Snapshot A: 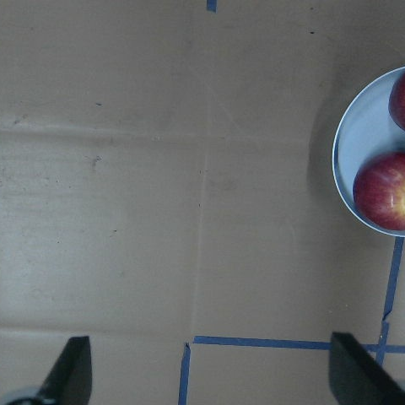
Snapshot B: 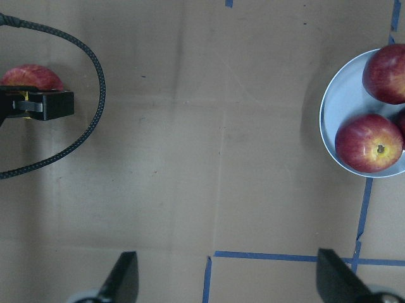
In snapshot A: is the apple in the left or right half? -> Right
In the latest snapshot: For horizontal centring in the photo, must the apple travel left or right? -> Left
